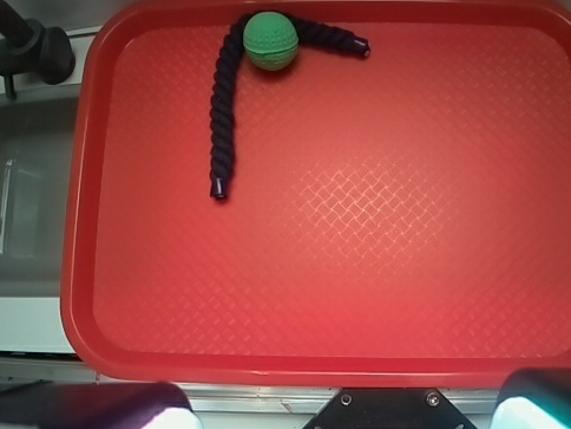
**From this photo, how wide is the green ball? Answer in a sentence.**
The real width of the green ball is roughly 4.4 cm.

**What is the distance between the camera and the green ball? Answer in a sentence.**
The green ball is at a depth of 30.0 cm.

**How far does the grey faucet seen at (24, 47) sit from the red tray seen at (353, 359)? Answer in a sentence.**
The red tray and the grey faucet are 37.1 cm apart.

